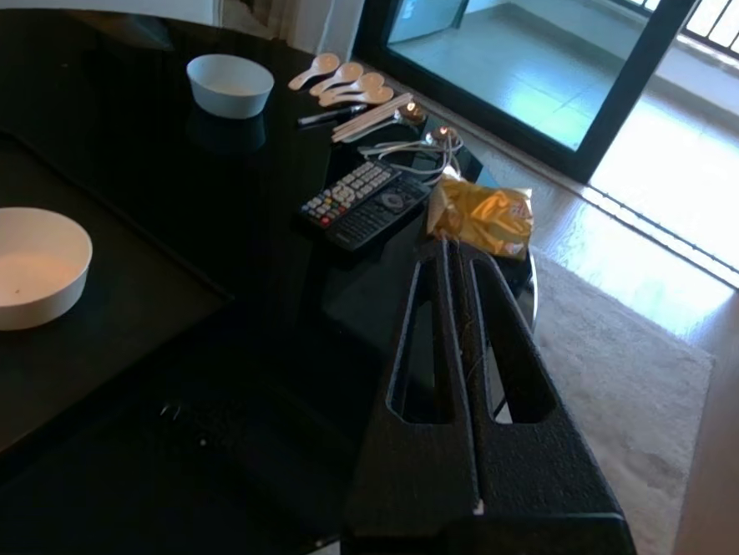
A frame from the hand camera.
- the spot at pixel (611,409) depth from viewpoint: 1.17 metres
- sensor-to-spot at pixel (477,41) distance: 2.08 metres
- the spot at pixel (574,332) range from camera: 1.33 metres
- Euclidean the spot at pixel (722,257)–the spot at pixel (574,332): 0.80 metres
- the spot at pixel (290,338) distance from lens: 0.54 metres
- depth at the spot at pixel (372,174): 0.76 metres
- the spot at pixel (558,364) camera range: 1.24 metres
